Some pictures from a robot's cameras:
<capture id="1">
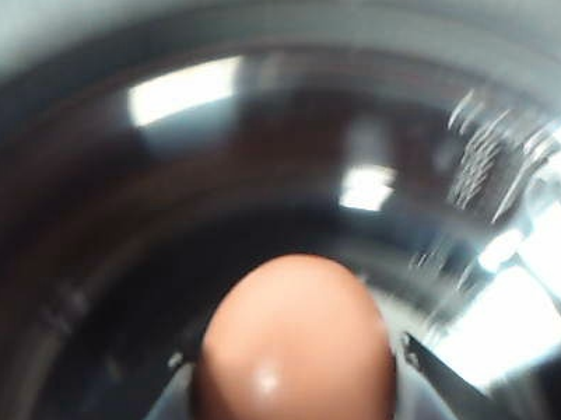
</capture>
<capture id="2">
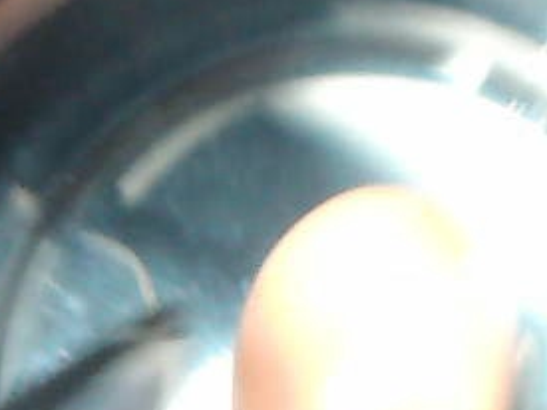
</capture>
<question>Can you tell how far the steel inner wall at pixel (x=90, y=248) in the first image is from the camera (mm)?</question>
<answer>The image puts the steel inner wall at pixel (x=90, y=248) in the first image at a depth of 211 mm.</answer>
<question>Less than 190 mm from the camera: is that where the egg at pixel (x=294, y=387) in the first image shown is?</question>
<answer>Yes</answer>
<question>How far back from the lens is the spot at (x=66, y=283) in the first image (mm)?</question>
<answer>The spot at (x=66, y=283) in the first image sits 206 mm from the camera.</answer>
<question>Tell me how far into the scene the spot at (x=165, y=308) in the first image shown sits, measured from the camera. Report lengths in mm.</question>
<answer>Relative to the camera, the spot at (x=165, y=308) in the first image shown sits at a depth of 224 mm.</answer>
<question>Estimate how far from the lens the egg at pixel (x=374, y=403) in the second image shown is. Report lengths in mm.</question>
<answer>Along the camera's viewing axis, the egg at pixel (x=374, y=403) in the second image shown is 153 mm out.</answer>
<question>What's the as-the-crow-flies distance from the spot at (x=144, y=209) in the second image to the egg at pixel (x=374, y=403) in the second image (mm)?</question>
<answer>The distance from the spot at (x=144, y=209) in the second image to the egg at pixel (x=374, y=403) in the second image is 73 mm.</answer>
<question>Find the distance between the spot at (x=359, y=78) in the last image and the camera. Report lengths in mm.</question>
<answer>From where the picture was taken, the spot at (x=359, y=78) in the last image is about 200 mm away.</answer>
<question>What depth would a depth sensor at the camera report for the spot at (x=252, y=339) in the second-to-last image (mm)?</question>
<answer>The estimated depth of the spot at (x=252, y=339) in the second-to-last image from the camera is 112 mm.</answer>
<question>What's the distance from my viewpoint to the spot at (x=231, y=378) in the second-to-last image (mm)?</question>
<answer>From where the picture was taken, the spot at (x=231, y=378) in the second-to-last image is about 110 mm away.</answer>
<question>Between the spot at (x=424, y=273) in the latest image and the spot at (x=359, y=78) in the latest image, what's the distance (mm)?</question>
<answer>From the spot at (x=424, y=273) in the latest image to the spot at (x=359, y=78) in the latest image it is 59 mm.</answer>
